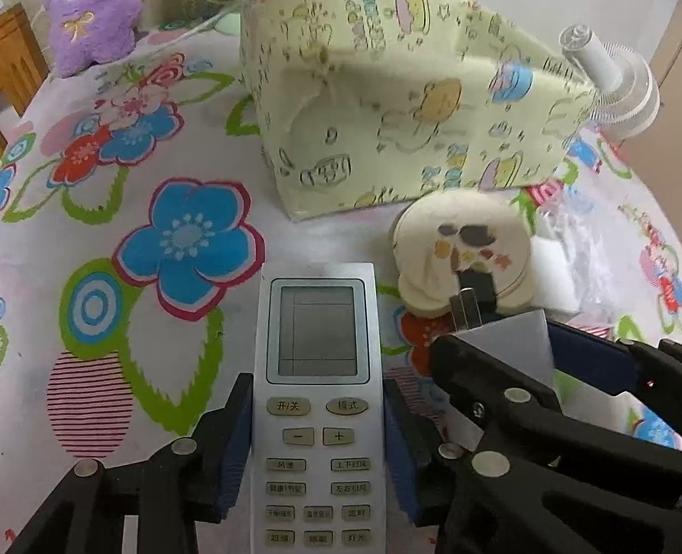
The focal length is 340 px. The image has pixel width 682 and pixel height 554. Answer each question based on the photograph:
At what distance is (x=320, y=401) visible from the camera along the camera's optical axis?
0.104 meters

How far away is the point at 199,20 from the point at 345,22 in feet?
0.987

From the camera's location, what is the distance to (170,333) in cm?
14.7

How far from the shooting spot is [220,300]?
0.518 feet

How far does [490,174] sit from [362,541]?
0.653 ft

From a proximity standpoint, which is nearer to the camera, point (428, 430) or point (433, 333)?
point (428, 430)

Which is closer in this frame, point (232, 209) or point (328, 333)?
point (328, 333)

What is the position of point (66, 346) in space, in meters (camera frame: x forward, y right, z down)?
(0.134, -0.147, 0.035)

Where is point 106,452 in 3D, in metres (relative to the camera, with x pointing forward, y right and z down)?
(0.114, -0.109, 0.082)

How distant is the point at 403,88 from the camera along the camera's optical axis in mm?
115

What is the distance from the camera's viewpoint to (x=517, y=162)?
18.2 centimetres

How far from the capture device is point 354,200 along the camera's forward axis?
176 millimetres

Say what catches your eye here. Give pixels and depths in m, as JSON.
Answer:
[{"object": "air-conditioner remote", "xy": [317, 407], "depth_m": 0.103}]

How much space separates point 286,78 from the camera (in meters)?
0.104

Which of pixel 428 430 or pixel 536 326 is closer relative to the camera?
pixel 428 430

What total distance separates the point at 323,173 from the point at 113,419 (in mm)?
154

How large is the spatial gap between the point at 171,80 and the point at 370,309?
29.7 cm

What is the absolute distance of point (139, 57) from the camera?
286mm
